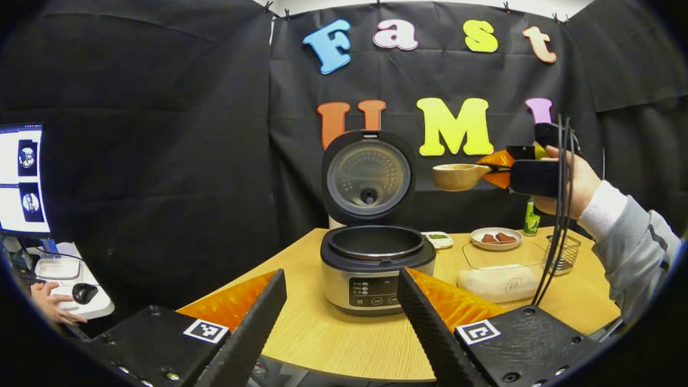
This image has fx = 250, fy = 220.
Give a pixel on any tabletop, and its distance along the optical axis in cm.

(337, 340), 34.8 cm

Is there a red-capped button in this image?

nope

Locate the rice cooker and estimate the distance from the camera (cm).

(377, 268), 37.9 cm

Is the spot at pixel (536, 78) at less than 30 cm from the camera?

nope

